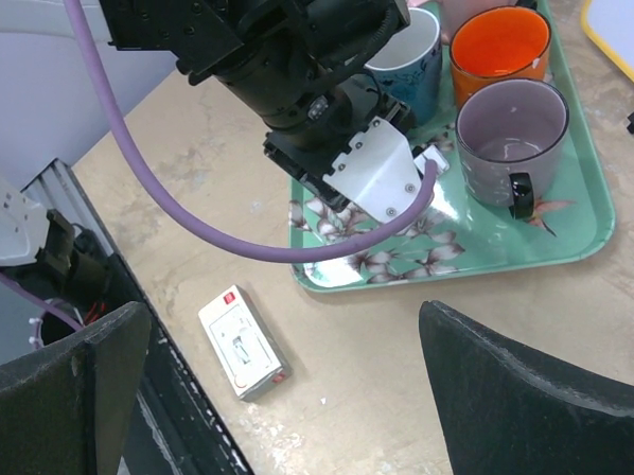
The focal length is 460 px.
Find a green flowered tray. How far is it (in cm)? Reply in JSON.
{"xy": [465, 241], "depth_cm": 45.1}
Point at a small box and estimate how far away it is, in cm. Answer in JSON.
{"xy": [250, 355], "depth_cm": 45.8}
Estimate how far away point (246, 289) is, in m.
0.534
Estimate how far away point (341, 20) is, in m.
0.249
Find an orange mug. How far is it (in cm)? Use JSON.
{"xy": [503, 39], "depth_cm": 45.6}
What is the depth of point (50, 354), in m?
0.097
